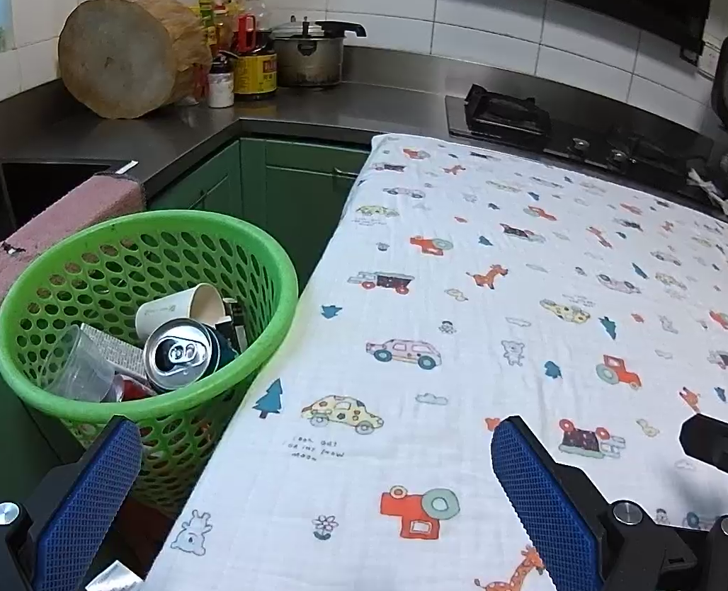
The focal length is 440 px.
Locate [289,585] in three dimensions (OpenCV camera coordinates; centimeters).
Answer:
(-3.3, 14.2, 17.8)

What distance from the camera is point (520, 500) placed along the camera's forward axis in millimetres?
94

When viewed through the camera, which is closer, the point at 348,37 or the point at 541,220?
the point at 541,220

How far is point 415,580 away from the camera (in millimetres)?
187

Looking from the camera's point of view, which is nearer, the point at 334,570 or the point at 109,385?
the point at 334,570

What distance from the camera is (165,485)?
33.6 centimetres

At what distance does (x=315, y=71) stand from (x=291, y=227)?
0.452m

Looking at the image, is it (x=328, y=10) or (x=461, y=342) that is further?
(x=328, y=10)

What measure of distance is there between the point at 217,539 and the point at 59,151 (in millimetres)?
802

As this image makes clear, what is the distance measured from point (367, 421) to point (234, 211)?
0.766m

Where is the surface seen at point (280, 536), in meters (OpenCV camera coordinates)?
(-0.041, 0.125, 0.199)

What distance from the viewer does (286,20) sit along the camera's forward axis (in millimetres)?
1153

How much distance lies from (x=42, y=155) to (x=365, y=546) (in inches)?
34.18

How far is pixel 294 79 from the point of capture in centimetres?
106.5

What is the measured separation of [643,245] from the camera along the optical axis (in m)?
0.519

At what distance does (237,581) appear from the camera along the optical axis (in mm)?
175

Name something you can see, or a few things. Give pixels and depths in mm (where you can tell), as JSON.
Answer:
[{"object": "drink can", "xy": [180, 354], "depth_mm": 282}, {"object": "paper cup", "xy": [180, 309]}, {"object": "bench", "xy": [455, 336], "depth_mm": 340}, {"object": "clear plastic cup", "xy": [76, 357]}]

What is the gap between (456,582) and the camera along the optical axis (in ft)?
0.613
